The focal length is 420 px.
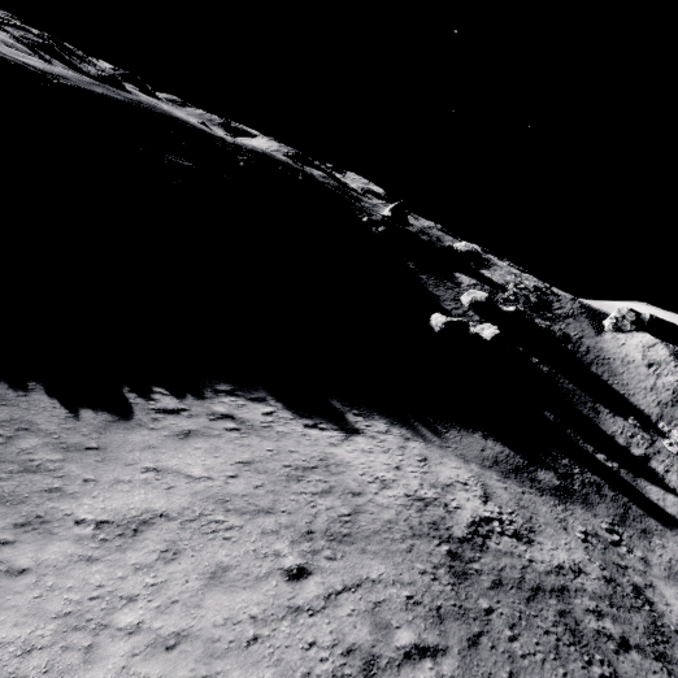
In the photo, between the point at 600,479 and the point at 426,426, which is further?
the point at 600,479

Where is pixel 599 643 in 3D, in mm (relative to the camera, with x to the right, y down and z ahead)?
(8519, 9921, 13965)

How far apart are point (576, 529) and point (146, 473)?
2053cm

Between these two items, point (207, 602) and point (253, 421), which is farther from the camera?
point (253, 421)

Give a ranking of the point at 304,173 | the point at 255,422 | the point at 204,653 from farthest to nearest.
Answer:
the point at 304,173 > the point at 255,422 > the point at 204,653

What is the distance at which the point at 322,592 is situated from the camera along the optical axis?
1070cm

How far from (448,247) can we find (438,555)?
4342 cm

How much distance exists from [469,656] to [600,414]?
2900cm

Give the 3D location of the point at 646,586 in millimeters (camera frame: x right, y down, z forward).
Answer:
(14259, 11432, 19692)

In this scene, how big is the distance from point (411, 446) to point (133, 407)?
12.6 metres

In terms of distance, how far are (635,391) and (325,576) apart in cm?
3686

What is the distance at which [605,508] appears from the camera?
25.0 metres

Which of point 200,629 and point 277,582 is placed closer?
point 200,629

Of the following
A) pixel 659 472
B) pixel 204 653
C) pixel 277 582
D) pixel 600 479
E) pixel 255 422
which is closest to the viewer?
pixel 204 653

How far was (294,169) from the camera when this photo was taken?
1844 inches

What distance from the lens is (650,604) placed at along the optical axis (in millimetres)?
18256

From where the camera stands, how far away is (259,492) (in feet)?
42.3

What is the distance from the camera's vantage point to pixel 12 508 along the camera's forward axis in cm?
932

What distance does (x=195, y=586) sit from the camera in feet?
31.1

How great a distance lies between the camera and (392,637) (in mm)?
10434

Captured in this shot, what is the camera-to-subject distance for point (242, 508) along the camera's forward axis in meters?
12.0

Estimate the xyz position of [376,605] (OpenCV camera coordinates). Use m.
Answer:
(0.96, 6.87, 11.03)

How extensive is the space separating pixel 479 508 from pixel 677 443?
24.6m
